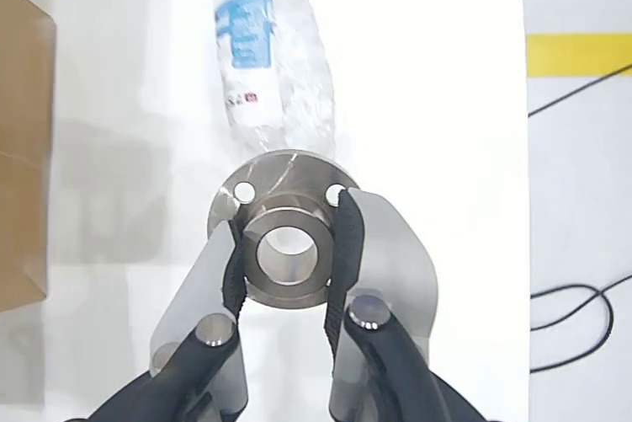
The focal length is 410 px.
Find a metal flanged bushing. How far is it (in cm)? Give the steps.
Pixel: (279, 196)
Opposite edges: (256, 300), (295, 150)
Span in pixels = √((295 - 256)² + (300 - 150)²) = 155 px
Real span ≈ 5.1 cm
Distance from the camera = focal length · real span / span in pixels = 410 · 5.1 / 155 = 13.5 cm
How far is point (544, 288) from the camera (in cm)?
82.0
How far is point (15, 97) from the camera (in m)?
0.308
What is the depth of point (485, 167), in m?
0.305
